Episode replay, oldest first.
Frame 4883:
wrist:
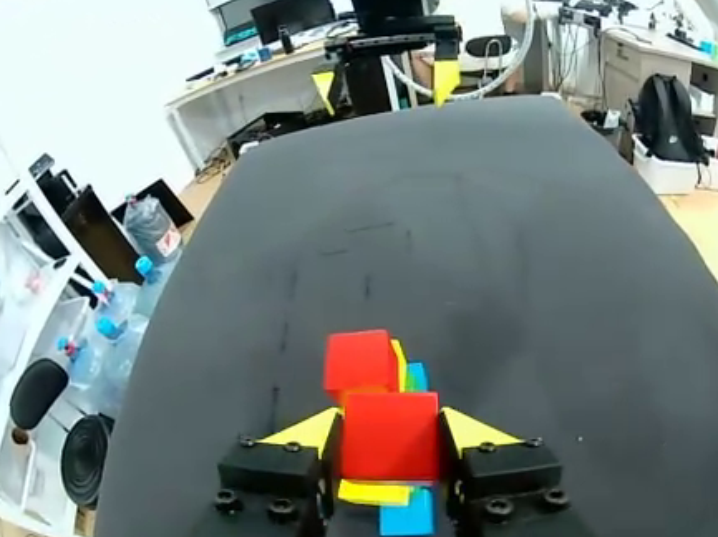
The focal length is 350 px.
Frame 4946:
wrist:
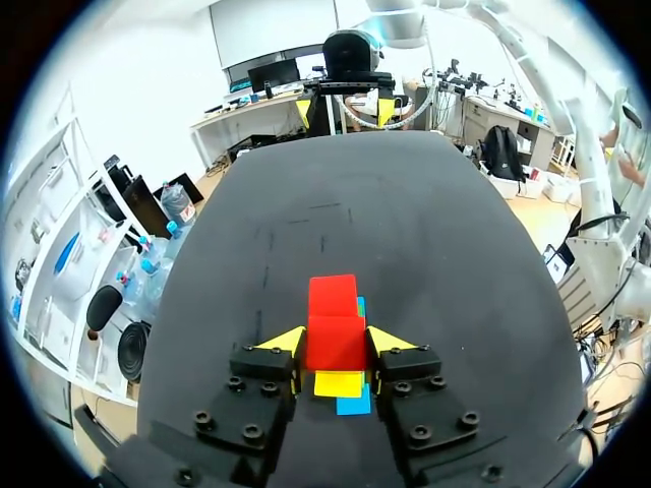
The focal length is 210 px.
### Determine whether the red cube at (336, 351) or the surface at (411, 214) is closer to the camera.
I'd say the red cube at (336, 351).

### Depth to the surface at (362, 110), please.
182.0 centimetres, roughly.

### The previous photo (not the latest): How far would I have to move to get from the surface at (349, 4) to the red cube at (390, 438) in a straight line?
Around 302.1 centimetres.

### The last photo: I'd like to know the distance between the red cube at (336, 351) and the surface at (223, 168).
Around 291.8 centimetres.

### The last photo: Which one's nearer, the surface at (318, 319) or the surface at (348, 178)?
It's the surface at (318, 319).

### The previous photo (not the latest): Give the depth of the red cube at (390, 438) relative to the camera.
I'd estimate 10.0 centimetres.

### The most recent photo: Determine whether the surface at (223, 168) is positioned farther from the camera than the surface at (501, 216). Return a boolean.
True

